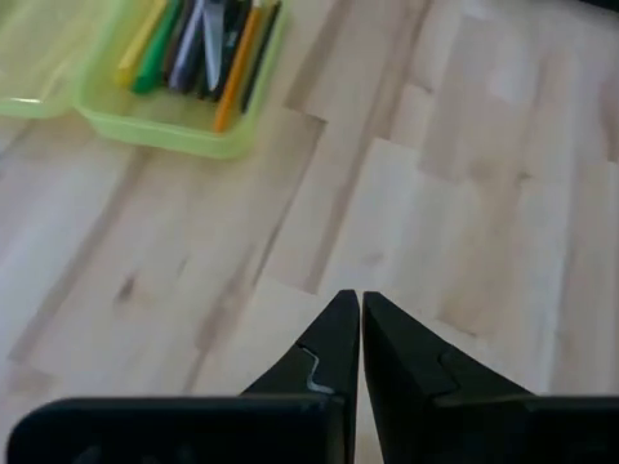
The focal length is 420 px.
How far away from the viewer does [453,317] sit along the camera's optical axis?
0.993 feet

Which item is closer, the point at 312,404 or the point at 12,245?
the point at 312,404

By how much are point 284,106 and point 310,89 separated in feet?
0.103

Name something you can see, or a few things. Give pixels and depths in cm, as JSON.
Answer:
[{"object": "box", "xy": [99, 77], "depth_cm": 36.9}]

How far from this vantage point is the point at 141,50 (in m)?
0.381

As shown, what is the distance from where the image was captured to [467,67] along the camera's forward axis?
1.347 feet

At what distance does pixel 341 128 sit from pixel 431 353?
0.320 m

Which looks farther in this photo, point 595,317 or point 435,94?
point 435,94

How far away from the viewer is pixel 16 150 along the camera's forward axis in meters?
0.340

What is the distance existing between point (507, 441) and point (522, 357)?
29.7 centimetres

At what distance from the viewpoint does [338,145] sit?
36.1 cm

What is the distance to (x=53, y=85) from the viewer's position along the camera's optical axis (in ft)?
1.214

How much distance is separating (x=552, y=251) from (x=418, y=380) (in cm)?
32.4

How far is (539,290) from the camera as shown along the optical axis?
12.42 inches

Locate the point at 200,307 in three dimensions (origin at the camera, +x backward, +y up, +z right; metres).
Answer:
(-0.296, -0.053, -0.076)

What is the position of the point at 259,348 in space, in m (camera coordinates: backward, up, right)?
(-0.286, -0.080, -0.034)

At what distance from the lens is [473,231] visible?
0.334 metres

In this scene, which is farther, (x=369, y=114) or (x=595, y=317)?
(x=369, y=114)
